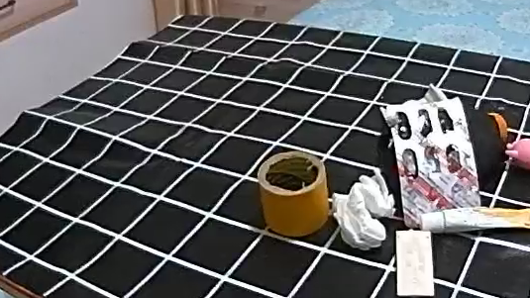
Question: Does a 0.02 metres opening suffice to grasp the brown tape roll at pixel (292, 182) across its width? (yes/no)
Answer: No

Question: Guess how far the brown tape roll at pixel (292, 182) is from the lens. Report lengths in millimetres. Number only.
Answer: 444

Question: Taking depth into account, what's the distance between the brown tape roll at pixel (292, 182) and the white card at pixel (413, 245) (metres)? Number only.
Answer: 0.100

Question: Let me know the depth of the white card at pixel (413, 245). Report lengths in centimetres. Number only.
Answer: 40.0

